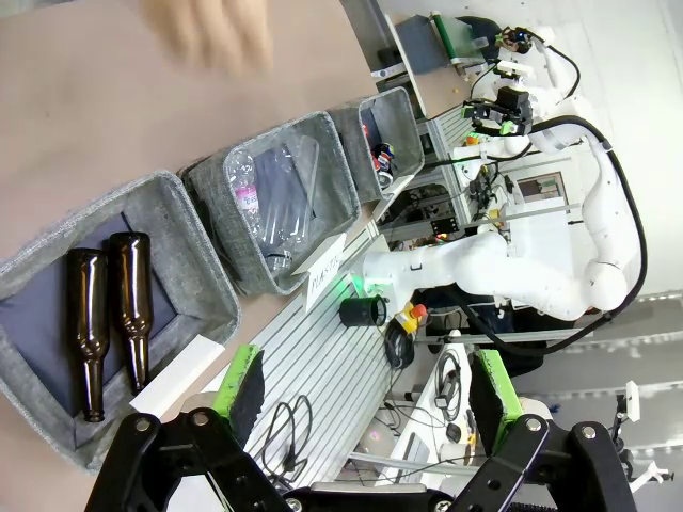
- Quick one: how much further out is the surface at [457, 356] than the surface at [339, 287]? Measure in centimeters. Say it as you would aloud.
- Thirty-one centimetres.
- From where this photo was taken, how far away is the surface at [430, 209]? Measure in centimeters. Say it as you would aloud.
- Two hundred thirty-nine centimetres.
- How far is the surface at [36, 468] from me, looking through this camera? Measure in centimeters. Say it as you would aloud.
- Thirty centimetres.
- how far is the surface at [36, 468] from the surface at [339, 287] in real life
Measure in centimeters. Say it as you would aloud.
- Eighty-four centimetres.
- Camera distance of the surface at [410, 234]? Measure in centimeters. Say it as you would aloud.
- Two hundred forty-five centimetres.
